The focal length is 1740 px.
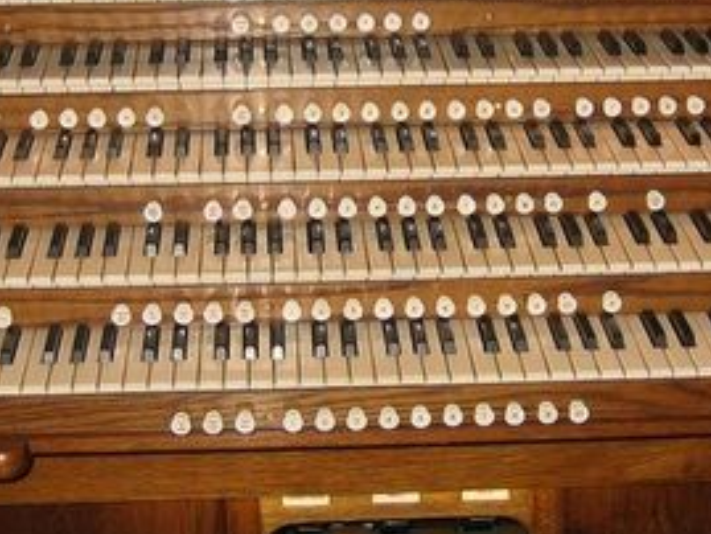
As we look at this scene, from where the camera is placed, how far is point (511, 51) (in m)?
2.85

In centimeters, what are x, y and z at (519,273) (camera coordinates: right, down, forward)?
(25, 1, 270)

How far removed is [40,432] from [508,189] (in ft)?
2.68

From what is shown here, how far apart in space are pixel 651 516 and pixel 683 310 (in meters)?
0.55

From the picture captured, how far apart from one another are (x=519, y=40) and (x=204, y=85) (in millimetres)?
539

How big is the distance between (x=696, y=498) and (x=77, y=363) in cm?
118

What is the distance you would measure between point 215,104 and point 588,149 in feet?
1.99

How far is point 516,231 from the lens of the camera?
2793 mm

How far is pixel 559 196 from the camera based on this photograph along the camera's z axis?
2764 millimetres

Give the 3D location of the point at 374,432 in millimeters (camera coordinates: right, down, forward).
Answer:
(28, 250, 2674)

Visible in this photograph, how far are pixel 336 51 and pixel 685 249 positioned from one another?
651 millimetres

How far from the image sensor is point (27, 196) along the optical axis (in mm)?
2726

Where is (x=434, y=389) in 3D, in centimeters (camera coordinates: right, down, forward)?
(12, 19, 267)

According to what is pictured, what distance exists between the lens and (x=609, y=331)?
2736 mm

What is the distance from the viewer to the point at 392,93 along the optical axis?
9.19ft

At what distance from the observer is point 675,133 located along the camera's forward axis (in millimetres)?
2834

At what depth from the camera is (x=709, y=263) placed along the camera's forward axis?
8.88 feet

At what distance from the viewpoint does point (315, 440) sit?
8.77 ft
